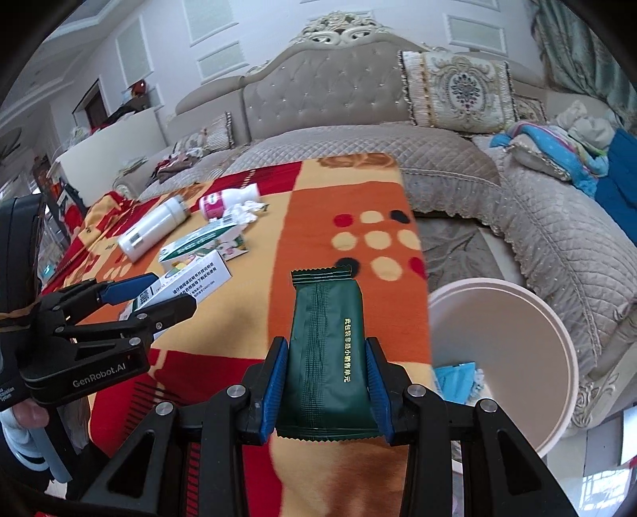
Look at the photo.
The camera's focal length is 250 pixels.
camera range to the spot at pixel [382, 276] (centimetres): 24.6
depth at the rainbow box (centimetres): not in the image
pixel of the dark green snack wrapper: [326, 358]
